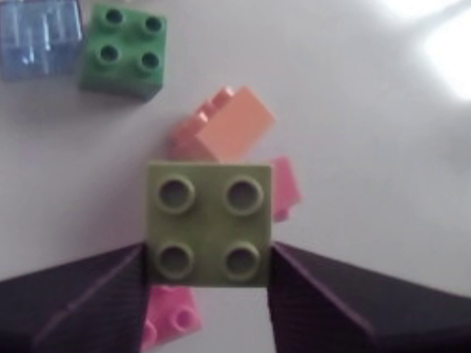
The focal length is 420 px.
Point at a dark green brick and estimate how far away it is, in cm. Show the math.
Position in the image: (124, 49)
Edges: (83, 44), (163, 59)
Apparent size = √((163 - 83)² + (59 - 44)²) = 81 px
Actual size ≈ 3.2 cm
Depth = focal length · actual size / apparent size = 420 · 3.2 / 81 = 16.6 cm
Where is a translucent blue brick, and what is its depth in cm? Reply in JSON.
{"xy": [40, 32], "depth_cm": 13.8}
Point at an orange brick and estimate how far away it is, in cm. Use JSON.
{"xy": [225, 126], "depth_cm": 15.6}
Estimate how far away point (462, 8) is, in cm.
31.5
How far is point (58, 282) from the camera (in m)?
0.065
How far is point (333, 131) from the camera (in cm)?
21.7
